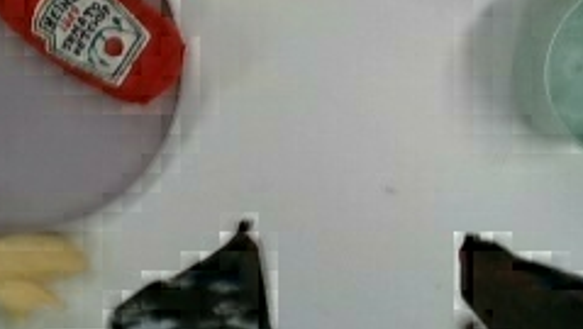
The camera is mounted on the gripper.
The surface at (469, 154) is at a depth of 58.9cm.
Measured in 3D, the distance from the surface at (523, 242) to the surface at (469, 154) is 7.8cm.
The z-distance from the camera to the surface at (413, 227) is 58.7cm.
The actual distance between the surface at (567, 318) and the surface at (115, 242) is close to 45.2cm.
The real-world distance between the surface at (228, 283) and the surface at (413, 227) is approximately 46.2cm.
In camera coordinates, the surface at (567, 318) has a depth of 14.3cm.
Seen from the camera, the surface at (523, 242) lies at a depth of 59.7cm.
